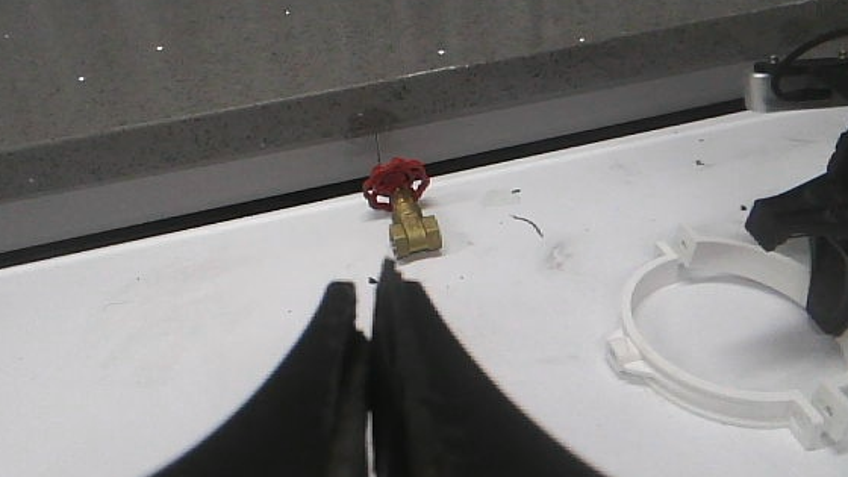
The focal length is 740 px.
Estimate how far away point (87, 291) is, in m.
0.537
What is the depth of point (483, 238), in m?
0.538
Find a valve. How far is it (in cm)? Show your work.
Position in the image: (399, 182)
Endpoints: (390, 160), (411, 252)
Size in pixels = √((411 - 390)² + (252 - 160)²) = 94 px
Real size ≈ 7.2 cm
Distance from the camera = focal length × real size / size in pixels = 740 × 7.2 / 94 = 56.7 cm
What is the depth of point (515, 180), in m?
0.596
